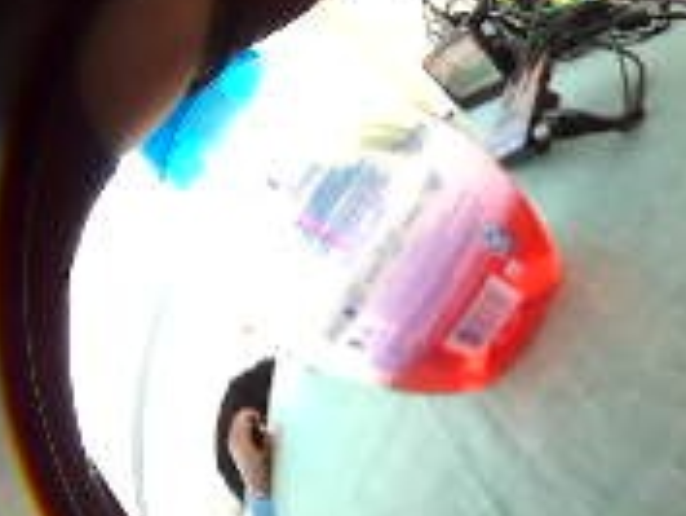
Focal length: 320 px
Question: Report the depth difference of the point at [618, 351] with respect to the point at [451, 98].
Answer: Around -33.1 cm

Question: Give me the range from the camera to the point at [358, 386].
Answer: Around 25.9 cm

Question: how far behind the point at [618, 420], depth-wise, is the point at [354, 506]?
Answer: Around 12.9 cm

